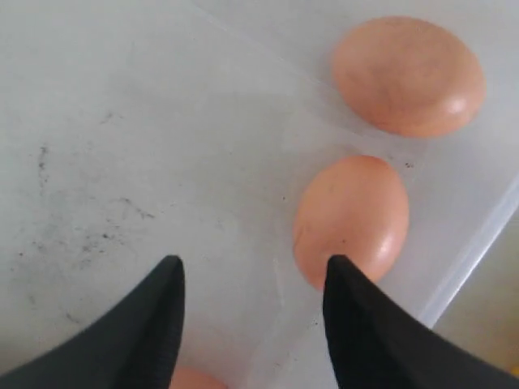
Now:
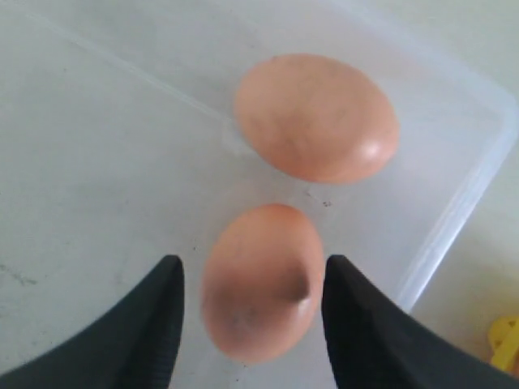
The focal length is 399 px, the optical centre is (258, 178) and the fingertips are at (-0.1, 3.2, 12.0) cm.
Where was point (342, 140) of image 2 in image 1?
[432, 91]
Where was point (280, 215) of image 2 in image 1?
[367, 165]
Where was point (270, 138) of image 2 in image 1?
[364, 88]
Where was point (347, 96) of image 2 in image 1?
[438, 52]
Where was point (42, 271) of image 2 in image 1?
[158, 207]
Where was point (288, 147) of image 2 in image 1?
[380, 97]
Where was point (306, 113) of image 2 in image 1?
[399, 64]
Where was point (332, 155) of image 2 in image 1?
[421, 105]
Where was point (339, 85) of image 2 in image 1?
[431, 42]
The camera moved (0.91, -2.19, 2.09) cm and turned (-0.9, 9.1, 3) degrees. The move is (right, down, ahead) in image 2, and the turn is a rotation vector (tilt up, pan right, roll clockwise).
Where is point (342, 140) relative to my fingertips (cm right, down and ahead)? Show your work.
Match in image 1: (432, 91)
Lens distortion: small
With the camera's turn undone = (432, 91) rotated by (0.9, -9.1, -3) degrees = (357, 82)
Parallax in y = 82 − 140 = -58 px
Pixels from centre = 82 − 178 = -96 px
Depth = (focal length × move down − pixels from centre × move ahead) ÷ parallax = (399 × (-2.19) − (-96) × 2.09) ÷ (-58) = (-873.81 − (-200.64)) ÷ (-58) = -673.17 ÷ (-58) = 11.6 cm
Right of the camera = (x − centre x) × depth ÷ focal length = (342 − 258) × 11.6 ÷ 399 = 2.4 cm
Down from the camera = (y − centre y) × depth ÷ focal length = (140 − 178) × 11.6 ÷ 399 = -1.1 cm
Offset = (right, down, depth) − fingertips = (2.4, -1.1, 11.6) − (-0.1, 3.2, 12.0) = (2.5, -4.3, -0.4) cm
Would the fingertips close on that exact spot? no
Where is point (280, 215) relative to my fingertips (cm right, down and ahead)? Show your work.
Match in image 1: (367, 165)
Lens distortion: small
With the camera's turn undone = (367, 165) rotated by (0.9, -9.1, -3) degrees = (300, 155)
Parallax in y = 155 − 215 = -60 px
Pixels from centre = 155 − 178 = -23 px
Depth = (focal length × move down − pixels from centre × move ahead) ÷ parallax = (399 × (-2.19) − (-23) × 2.09) ÷ (-60) = (-873.81 − (-48.07)) ÷ (-60) = -825.74 ÷ (-60) = 13.8 cm
Right of the camera = (x − centre x) × depth ÷ focal length = (280 − 258) × 13.8 ÷ 399 = 0.8 cm
Down from the camera = (y − centre y) × depth ÷ focal length = (215 − 178) × 13.8 ÷ 399 = 1.3 cm
Offset = (right, down, depth) − fingertips = (0.8, 1.3, 13.8) − (-0.1, 3.2, 12.0) = (0.9, -1.9, 1.8) cm
Would the fingertips close on that exact spot? no
